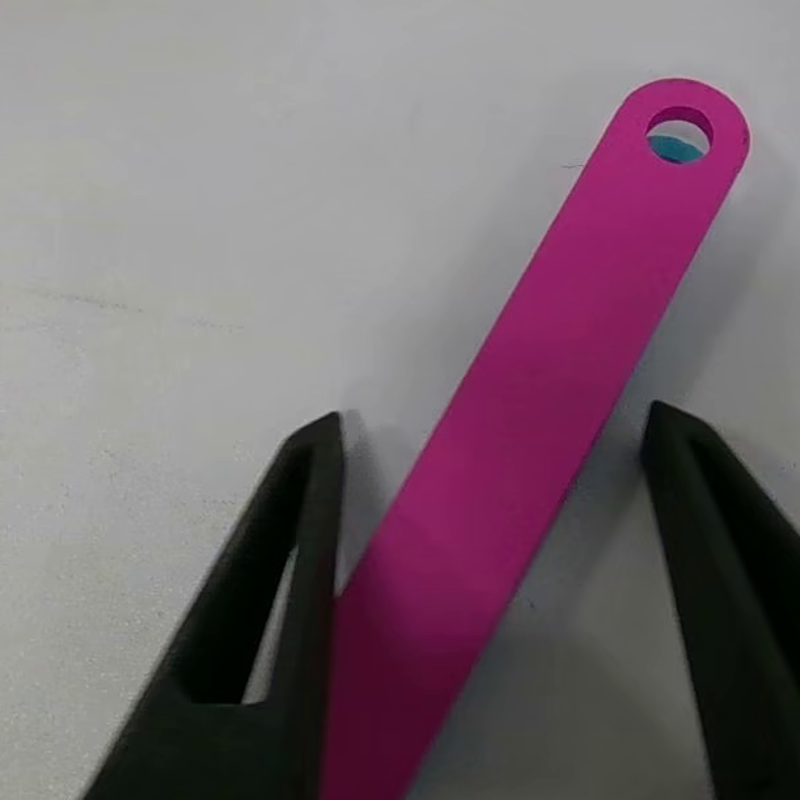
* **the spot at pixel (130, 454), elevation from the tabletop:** 0.0 centimeters
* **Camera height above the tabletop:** 12.5 centimeters
